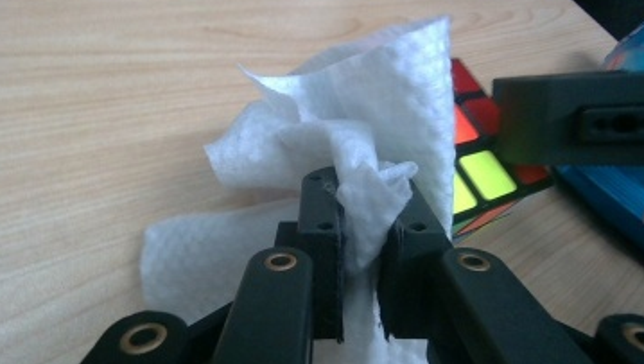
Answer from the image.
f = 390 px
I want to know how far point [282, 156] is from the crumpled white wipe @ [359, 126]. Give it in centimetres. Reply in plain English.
Taking depth into account, point [282, 156] and the crumpled white wipe @ [359, 126] are 2.3 cm apart.
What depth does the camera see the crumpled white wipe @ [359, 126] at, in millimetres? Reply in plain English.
The z-distance from the camera to the crumpled white wipe @ [359, 126] is 86 mm.
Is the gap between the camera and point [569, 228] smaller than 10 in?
Yep.
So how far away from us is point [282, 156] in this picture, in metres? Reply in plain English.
The camera sees point [282, 156] at a depth of 0.098 m.
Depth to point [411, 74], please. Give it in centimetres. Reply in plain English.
The range from the camera to point [411, 74] is 7.6 cm.
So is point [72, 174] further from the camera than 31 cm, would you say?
Nope.
